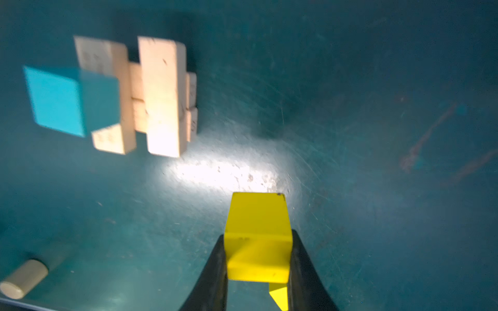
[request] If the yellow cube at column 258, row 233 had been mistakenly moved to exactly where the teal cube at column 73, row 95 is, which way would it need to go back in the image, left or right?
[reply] Right
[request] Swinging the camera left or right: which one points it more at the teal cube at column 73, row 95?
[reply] Left
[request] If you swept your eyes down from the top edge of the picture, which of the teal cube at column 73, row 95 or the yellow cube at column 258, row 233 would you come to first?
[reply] The teal cube
